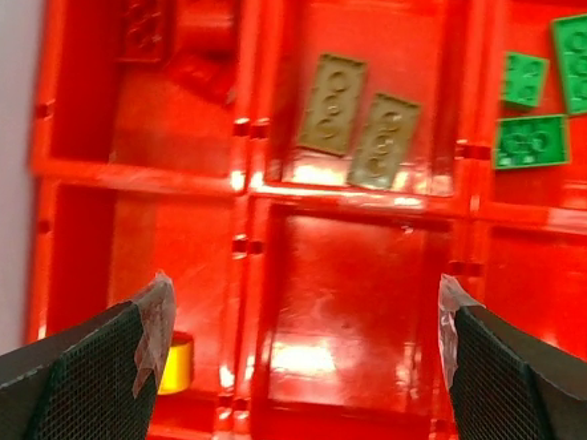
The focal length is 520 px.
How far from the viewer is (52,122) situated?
0.297 m

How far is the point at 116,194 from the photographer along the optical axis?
0.372 meters

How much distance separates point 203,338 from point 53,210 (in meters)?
0.135

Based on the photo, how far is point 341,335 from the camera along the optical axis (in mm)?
363

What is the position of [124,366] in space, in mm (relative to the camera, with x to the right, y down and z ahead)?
(-37, 32, 116)

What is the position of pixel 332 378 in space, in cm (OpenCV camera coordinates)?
(2.8, 11.2, 36.4)

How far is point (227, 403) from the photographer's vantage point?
0.293 m

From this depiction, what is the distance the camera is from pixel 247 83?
283 millimetres

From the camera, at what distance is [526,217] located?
0.271 metres

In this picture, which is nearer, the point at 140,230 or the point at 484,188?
the point at 484,188

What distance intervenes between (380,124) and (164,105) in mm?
149

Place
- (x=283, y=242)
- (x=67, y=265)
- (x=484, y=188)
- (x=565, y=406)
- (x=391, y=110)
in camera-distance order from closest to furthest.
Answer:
(x=565, y=406) < (x=484, y=188) < (x=67, y=265) < (x=391, y=110) < (x=283, y=242)

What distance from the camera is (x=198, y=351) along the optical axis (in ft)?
1.218

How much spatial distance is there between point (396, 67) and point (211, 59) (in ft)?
0.405

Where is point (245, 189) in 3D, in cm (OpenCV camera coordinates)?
(-2.6, -1.6, 28.4)

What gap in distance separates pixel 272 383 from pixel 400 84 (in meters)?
0.226

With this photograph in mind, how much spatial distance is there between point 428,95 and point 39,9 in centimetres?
24.0

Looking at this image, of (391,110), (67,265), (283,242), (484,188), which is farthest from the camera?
(283,242)

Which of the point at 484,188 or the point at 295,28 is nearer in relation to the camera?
the point at 484,188

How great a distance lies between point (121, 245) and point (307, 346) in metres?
0.150

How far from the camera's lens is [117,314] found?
0.119m

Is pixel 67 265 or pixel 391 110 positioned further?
pixel 391 110

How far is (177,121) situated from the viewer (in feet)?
1.195
